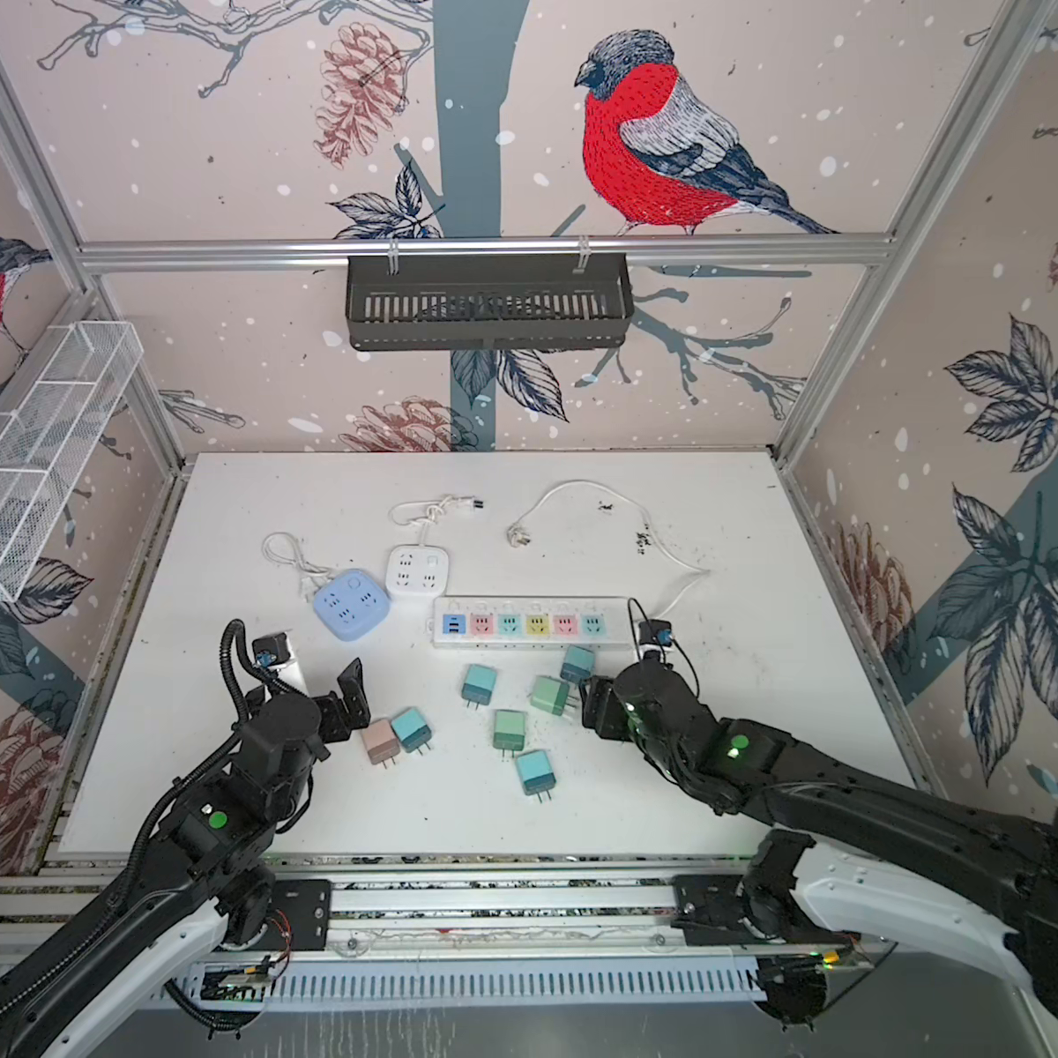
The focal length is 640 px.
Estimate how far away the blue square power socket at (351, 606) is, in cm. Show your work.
Edges: (327, 630), (375, 582)
True size ≈ 10.4 cm
Size in pixels = √((375 - 327)² + (630 - 582)²) = 68 px
Depth = focal length × true size / size in pixels = 640 × 10.4 / 68 = 97.9 cm
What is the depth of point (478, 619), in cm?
97.4
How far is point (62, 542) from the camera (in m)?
0.96
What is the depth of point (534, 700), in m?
0.90
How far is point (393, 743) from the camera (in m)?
0.86
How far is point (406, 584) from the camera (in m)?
1.01
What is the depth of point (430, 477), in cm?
120.2
